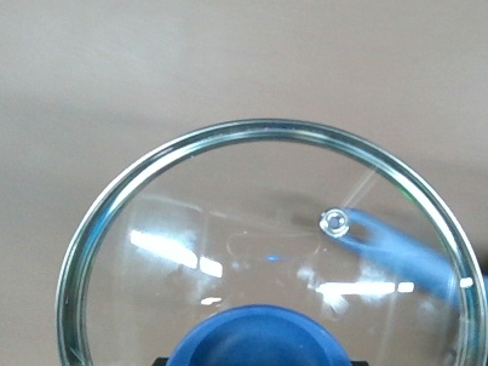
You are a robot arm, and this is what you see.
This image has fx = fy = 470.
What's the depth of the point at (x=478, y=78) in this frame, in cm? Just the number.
40.4
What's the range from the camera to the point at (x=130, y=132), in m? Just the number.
0.475
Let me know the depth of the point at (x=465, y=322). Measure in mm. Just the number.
190
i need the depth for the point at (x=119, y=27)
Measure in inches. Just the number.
18.2
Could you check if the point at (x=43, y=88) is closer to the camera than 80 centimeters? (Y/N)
Y.
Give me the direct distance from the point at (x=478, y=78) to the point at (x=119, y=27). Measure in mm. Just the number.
332
